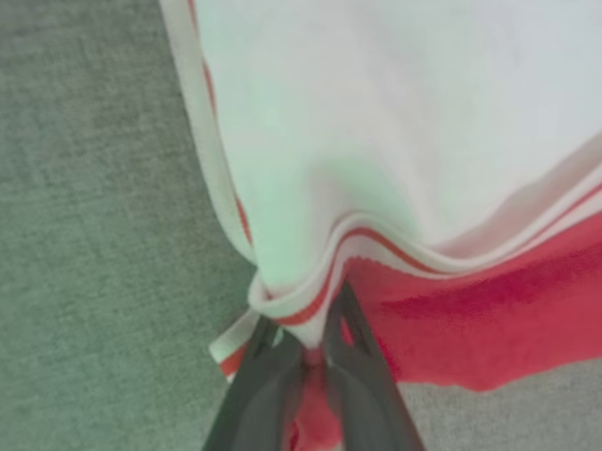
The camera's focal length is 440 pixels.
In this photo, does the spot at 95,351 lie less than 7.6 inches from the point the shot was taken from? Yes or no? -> Yes.
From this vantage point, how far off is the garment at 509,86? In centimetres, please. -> Measured from the camera, the garment at 509,86 is 7.7 centimetres away.
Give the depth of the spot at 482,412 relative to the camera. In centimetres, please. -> Looking through the camera, the spot at 482,412 is about 12.8 centimetres away.
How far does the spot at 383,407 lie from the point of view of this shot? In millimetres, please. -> The spot at 383,407 appears at a camera distance of 63 millimetres.
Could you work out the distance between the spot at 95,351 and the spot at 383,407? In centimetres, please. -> The spot at 95,351 and the spot at 383,407 are 6.0 centimetres apart.
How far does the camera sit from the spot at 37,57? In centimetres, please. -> The camera is separated from the spot at 37,57 by 7.1 centimetres.
